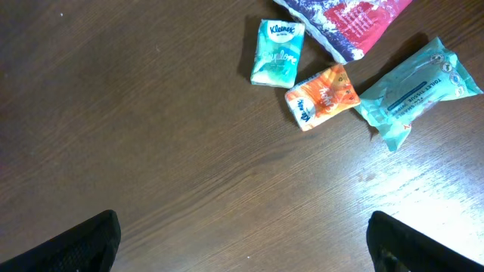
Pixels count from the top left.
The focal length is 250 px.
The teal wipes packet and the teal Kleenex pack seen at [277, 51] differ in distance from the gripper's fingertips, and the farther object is the teal wipes packet.
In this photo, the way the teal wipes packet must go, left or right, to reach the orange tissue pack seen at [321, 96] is left.
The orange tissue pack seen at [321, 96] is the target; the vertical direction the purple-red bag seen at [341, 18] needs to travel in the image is down.
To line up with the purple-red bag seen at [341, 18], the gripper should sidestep right.
